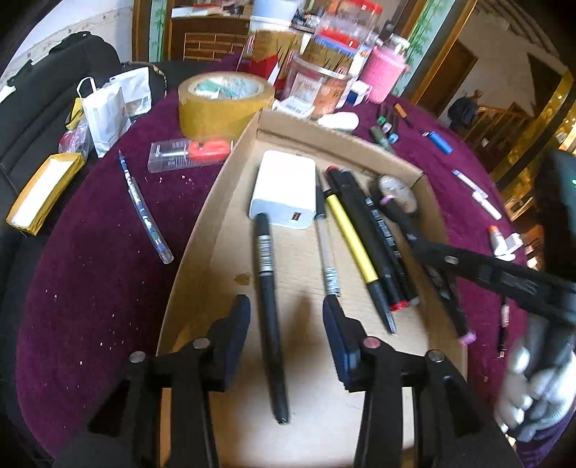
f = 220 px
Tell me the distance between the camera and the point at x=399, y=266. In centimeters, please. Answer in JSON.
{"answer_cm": 16.7}
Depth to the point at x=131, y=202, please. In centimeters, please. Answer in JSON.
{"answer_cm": 14.9}
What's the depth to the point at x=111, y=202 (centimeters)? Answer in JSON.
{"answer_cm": 14.3}
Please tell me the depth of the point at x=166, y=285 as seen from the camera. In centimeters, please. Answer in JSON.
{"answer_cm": 13.0}
